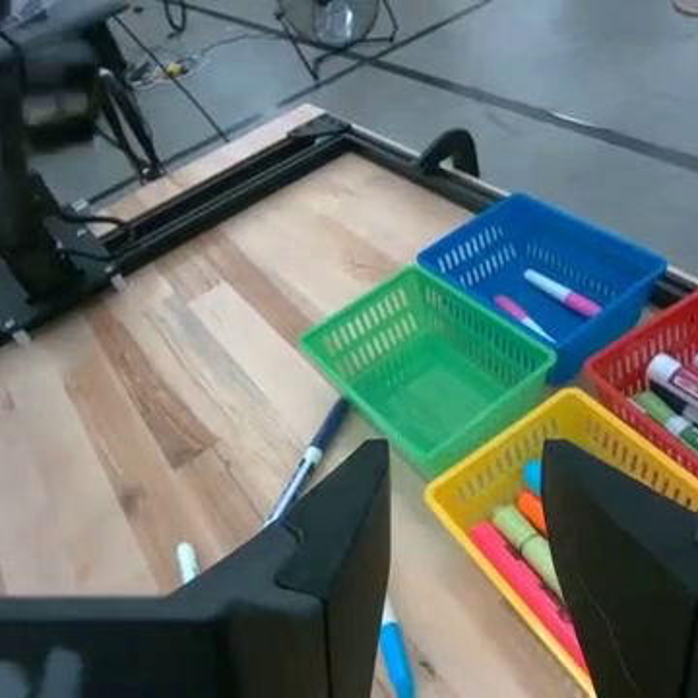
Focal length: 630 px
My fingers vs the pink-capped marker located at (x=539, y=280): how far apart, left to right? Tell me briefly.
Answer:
That's 9.8 cm right.
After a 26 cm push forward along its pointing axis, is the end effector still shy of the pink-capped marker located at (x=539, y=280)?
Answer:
Yep.
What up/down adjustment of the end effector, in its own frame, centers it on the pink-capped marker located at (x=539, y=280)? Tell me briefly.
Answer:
Move 7.0 cm down.
